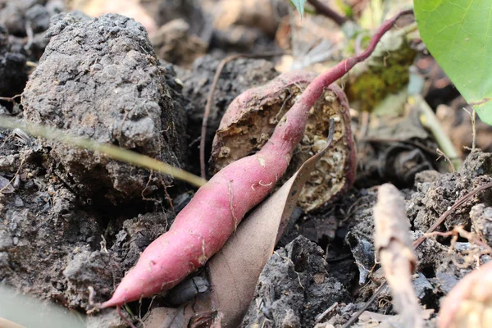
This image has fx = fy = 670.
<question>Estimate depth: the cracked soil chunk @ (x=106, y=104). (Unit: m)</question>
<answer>0.265 m.</answer>
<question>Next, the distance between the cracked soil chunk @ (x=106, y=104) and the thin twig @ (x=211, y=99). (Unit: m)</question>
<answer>0.092 m.</answer>
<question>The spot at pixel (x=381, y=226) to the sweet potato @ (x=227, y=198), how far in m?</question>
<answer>0.074 m.</answer>
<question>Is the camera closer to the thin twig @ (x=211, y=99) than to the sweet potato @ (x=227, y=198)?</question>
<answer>Nope.</answer>
